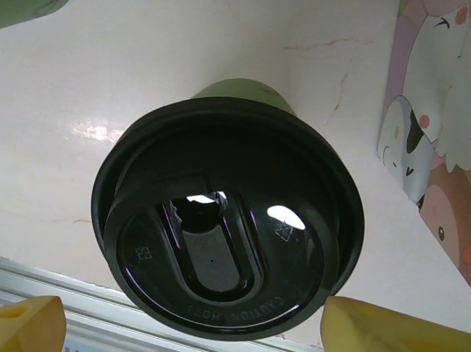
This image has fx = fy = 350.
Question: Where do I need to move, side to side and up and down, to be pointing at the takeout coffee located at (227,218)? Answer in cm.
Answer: right by 0.9 and up by 2.3

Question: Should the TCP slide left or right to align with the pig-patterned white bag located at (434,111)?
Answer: right

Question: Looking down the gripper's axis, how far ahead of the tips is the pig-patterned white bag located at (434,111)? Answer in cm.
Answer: 6.1

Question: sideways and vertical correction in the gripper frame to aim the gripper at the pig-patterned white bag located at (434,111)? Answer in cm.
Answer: right by 9.1 and up by 4.1

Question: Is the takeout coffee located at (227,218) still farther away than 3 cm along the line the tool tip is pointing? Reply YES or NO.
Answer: NO

